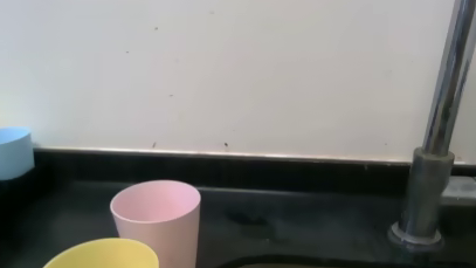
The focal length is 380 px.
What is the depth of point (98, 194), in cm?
51.0
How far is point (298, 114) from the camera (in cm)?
47.6
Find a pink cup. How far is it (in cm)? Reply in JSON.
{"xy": [154, 208], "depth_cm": 35.3}
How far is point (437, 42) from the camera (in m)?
0.423
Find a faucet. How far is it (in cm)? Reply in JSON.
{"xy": [435, 189], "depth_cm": 36.7}
